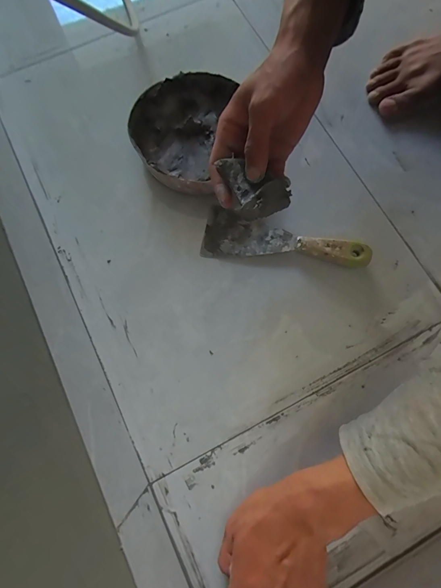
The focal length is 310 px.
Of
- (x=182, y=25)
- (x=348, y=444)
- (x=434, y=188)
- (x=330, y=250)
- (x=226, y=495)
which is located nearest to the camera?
(x=348, y=444)

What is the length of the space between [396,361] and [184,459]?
26.3 cm

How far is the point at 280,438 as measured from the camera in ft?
1.124

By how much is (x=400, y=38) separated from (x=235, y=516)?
28.33 inches

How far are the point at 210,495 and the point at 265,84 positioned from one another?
399mm

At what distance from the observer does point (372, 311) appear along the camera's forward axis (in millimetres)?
379

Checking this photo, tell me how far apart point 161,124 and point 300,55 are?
0.218 m

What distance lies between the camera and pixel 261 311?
14.79 inches

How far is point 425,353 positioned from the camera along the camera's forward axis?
364 mm

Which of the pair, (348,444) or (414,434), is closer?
(414,434)

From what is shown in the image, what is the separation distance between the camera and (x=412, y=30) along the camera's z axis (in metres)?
0.508

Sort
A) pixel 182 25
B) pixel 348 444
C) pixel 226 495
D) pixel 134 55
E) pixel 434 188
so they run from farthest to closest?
1. pixel 134 55
2. pixel 182 25
3. pixel 434 188
4. pixel 226 495
5. pixel 348 444

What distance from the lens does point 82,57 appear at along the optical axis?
0.488 meters

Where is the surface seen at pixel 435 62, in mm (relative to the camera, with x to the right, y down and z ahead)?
(286, -308, 418)

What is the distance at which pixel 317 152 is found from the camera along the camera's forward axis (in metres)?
0.429

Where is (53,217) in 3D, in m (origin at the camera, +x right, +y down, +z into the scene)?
(-0.222, -0.101, 0.416)

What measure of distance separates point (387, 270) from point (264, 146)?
0.739ft

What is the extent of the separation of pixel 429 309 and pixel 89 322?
1.351 ft

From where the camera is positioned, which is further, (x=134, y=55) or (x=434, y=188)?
(x=134, y=55)

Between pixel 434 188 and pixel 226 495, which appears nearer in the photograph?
pixel 226 495

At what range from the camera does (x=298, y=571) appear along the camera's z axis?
0.880 ft

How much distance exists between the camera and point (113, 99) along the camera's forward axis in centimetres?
57.3

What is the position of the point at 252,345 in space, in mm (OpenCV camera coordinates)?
(38, 60, 369)
